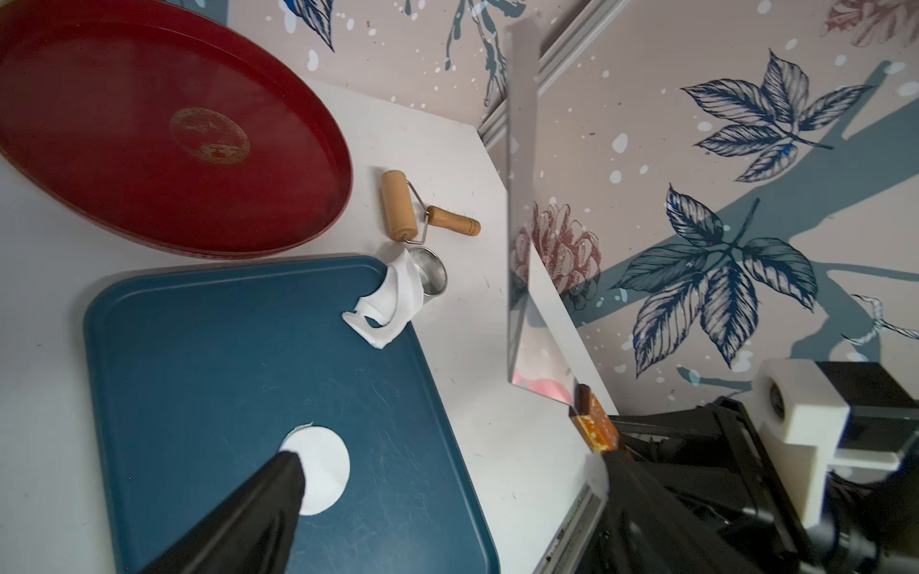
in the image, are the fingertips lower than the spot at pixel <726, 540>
No.
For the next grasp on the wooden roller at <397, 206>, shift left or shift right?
Left!
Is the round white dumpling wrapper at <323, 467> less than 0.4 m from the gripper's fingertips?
Yes
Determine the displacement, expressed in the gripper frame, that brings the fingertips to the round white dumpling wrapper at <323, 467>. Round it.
Move 11 cm to the left, 18 cm down and 12 cm forward.
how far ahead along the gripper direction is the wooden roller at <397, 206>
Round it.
Estimated 38 cm.
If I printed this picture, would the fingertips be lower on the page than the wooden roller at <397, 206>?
Yes.
